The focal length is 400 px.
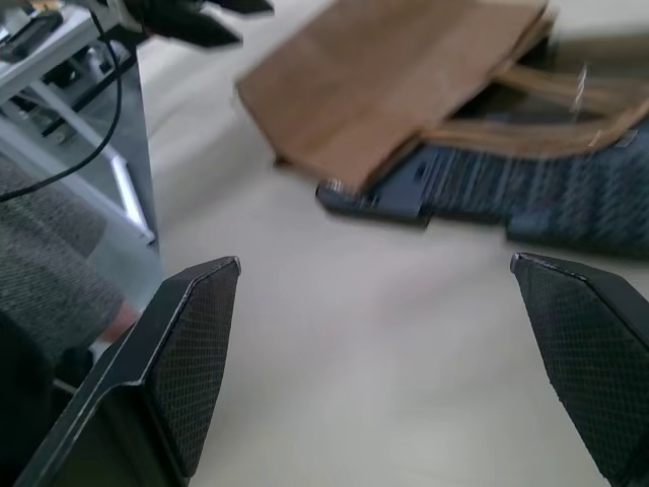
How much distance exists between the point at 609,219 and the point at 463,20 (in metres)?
0.197

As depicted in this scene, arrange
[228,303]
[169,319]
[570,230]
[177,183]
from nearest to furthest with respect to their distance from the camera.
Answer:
[169,319], [228,303], [570,230], [177,183]

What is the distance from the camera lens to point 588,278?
7.3cm

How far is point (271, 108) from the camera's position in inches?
11.12

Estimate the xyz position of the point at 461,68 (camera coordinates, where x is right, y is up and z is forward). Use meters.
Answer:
(0.099, 0.121, 0.276)

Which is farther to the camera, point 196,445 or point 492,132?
point 492,132

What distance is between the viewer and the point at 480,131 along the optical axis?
247 millimetres

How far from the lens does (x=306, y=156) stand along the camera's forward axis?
0.905 feet

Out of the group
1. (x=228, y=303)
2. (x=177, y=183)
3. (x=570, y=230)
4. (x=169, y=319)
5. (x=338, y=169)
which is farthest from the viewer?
(x=177, y=183)

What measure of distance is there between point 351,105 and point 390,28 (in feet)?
0.255

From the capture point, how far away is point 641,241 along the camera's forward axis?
7.03 inches

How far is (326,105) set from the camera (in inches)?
11.51

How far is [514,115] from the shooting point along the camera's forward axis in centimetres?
24.9

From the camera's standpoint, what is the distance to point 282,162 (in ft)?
1.084

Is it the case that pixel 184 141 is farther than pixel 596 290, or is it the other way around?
pixel 184 141

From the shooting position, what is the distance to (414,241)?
239mm

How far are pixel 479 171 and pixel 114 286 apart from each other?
800 millimetres

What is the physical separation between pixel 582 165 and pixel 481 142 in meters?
0.057

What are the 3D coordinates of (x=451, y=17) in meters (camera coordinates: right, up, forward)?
(0.103, 0.175, 0.308)

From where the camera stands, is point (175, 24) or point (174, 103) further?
point (174, 103)

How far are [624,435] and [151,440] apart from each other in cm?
7.4

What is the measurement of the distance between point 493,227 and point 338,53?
175 millimetres

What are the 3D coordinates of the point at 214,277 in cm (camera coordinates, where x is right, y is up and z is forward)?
(-2.1, -0.7, 8.2)
